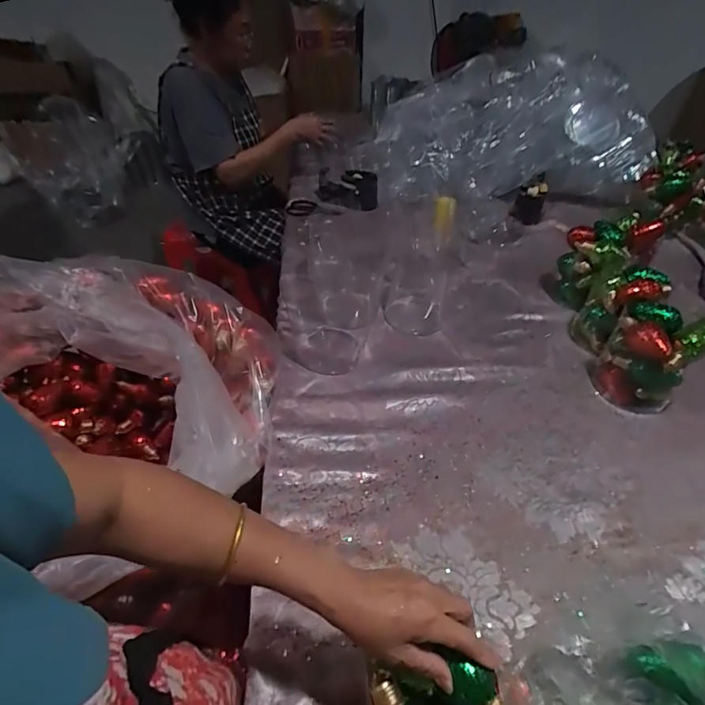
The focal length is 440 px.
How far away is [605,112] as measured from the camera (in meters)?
1.198

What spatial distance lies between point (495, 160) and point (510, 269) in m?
0.350

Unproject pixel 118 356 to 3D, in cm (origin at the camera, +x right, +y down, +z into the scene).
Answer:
(-42.2, 0.8, 79.3)

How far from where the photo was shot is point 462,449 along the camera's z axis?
681mm

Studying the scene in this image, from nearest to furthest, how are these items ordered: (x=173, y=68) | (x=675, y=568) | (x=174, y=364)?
(x=675, y=568)
(x=174, y=364)
(x=173, y=68)

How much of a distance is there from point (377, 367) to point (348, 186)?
2.007ft

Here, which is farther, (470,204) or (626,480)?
(470,204)

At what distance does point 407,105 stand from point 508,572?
1393 millimetres

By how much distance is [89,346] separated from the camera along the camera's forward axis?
791 millimetres

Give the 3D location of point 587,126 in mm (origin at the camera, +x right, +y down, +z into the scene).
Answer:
(637, -611, 1188)

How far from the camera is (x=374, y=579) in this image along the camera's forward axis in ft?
1.203

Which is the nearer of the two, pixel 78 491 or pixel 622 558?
pixel 78 491

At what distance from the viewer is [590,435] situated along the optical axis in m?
0.701

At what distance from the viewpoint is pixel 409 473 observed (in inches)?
25.52

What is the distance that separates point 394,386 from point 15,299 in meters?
0.698

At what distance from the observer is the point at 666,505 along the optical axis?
62.1 cm

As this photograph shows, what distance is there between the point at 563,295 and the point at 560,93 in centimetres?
64.5

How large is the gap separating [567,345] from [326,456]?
0.526m

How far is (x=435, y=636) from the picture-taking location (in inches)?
13.67

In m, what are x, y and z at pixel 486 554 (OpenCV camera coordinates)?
(0.174, 0.262, 0.569)

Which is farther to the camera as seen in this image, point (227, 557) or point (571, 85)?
point (571, 85)

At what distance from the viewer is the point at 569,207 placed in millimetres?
1236

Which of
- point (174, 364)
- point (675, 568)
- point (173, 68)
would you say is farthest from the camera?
point (173, 68)
